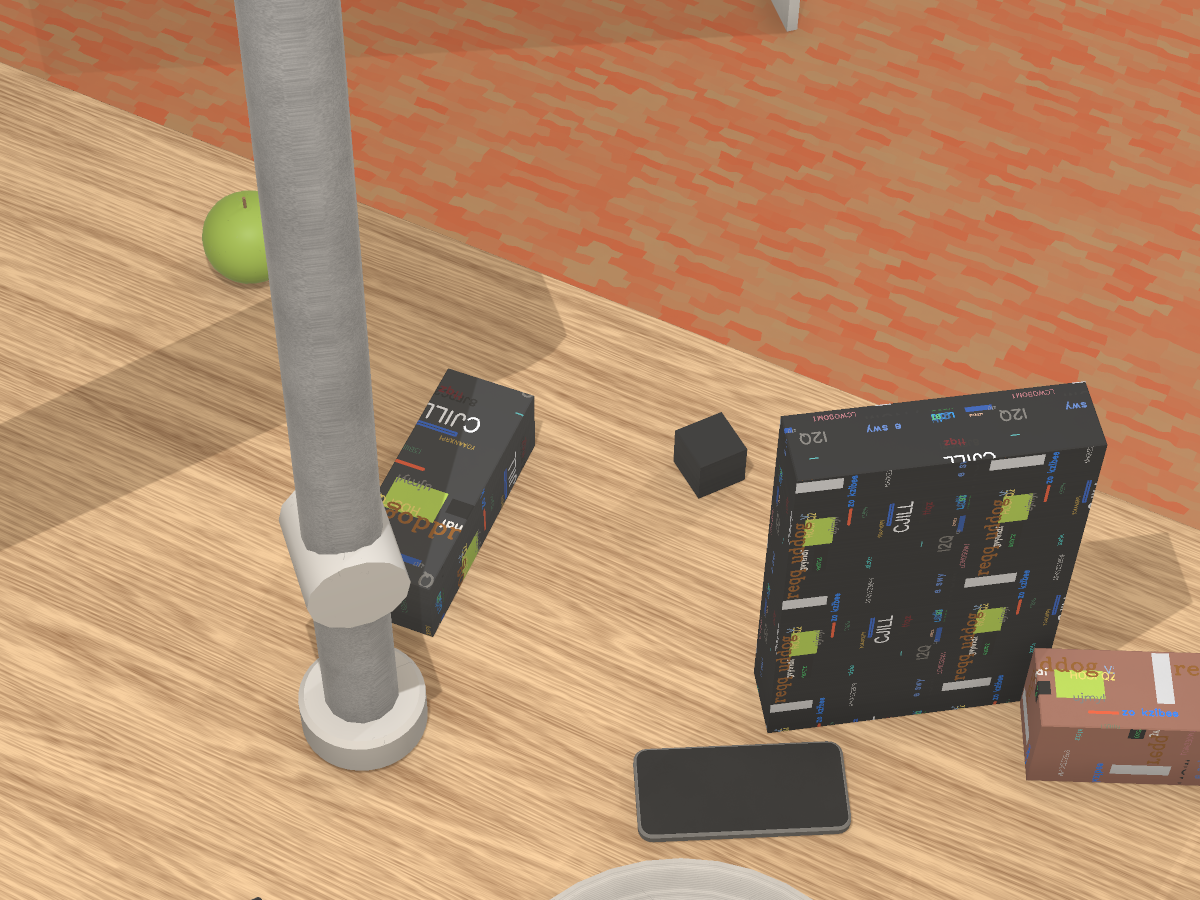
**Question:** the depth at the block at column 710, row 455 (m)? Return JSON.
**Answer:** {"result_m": 1.79}

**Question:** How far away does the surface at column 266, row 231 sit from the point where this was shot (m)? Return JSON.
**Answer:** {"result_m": 1.30}

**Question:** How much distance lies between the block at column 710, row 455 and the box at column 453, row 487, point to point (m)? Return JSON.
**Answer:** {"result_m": 0.19}

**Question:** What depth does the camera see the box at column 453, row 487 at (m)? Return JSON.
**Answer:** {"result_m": 1.75}

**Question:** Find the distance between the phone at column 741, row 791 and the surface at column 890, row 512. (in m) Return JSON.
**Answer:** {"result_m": 0.25}

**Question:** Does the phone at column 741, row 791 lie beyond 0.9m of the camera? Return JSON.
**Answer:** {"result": true}

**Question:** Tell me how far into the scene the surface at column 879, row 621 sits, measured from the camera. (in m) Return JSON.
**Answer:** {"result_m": 1.61}

